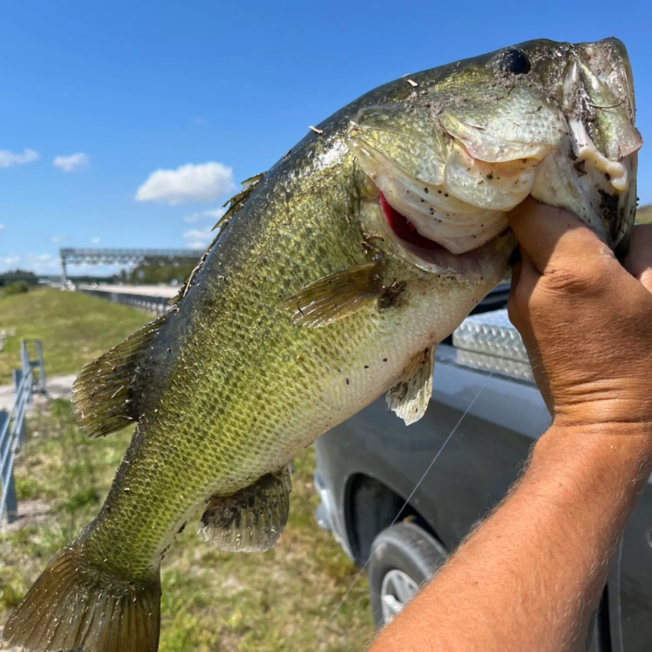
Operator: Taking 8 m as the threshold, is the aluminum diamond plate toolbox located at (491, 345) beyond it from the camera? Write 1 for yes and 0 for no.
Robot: 0
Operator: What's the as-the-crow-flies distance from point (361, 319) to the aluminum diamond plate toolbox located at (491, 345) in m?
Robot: 1.31
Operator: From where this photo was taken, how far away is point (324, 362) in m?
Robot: 2.60
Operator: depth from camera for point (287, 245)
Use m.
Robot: 2.62
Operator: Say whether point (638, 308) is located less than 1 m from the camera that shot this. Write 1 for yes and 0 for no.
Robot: 0
